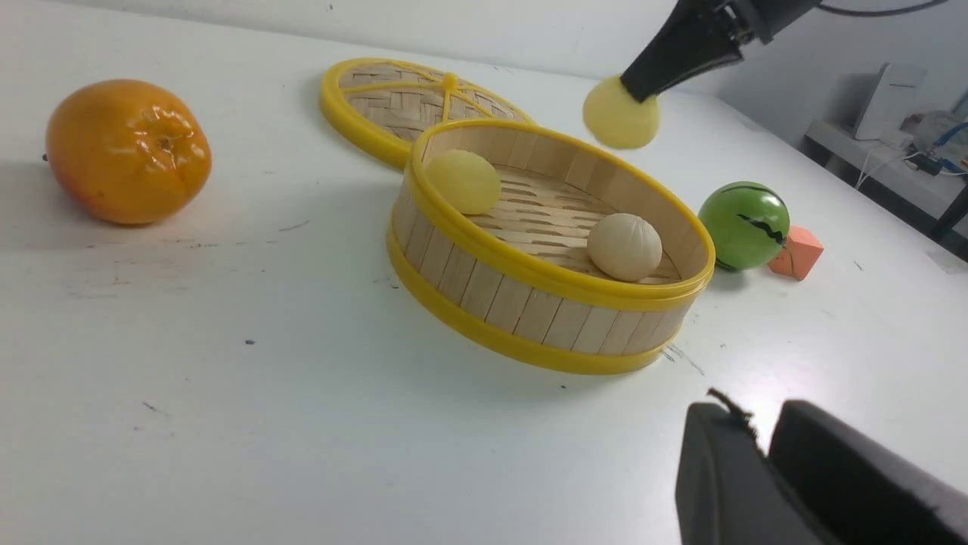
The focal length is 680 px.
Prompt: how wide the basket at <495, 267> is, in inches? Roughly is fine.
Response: 8 in.

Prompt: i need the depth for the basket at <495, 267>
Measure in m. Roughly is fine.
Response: 0.39 m.

